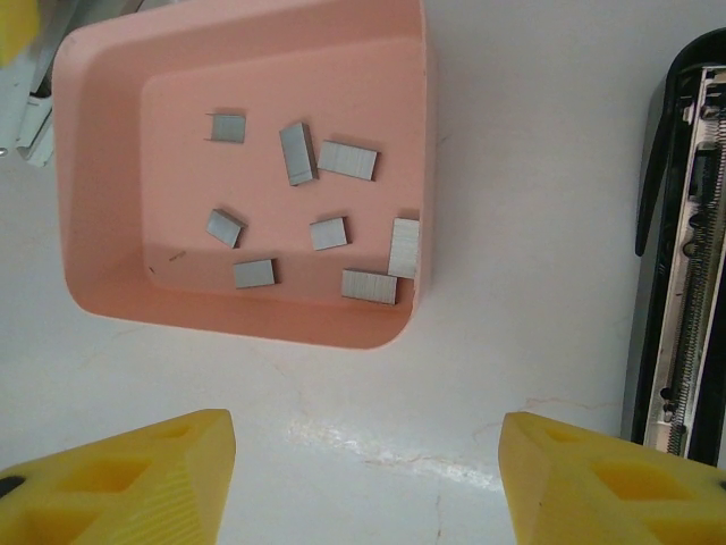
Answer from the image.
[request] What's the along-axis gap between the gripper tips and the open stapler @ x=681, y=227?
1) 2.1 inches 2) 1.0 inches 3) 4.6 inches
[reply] 1) 2.1 inches
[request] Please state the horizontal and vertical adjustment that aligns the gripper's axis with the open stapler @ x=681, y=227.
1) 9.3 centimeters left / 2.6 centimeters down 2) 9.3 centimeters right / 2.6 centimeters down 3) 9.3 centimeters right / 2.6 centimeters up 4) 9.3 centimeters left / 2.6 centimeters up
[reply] 3) 9.3 centimeters right / 2.6 centimeters up
